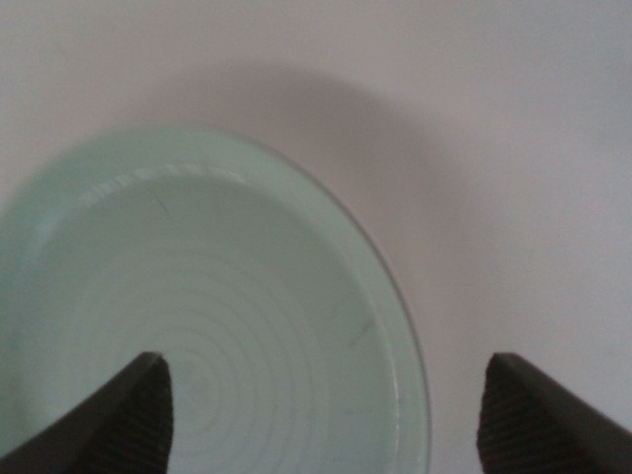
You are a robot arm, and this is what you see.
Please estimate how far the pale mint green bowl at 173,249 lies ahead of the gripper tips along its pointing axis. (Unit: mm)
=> 105 millimeters
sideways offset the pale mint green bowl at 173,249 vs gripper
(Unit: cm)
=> Left: 5.2 centimeters
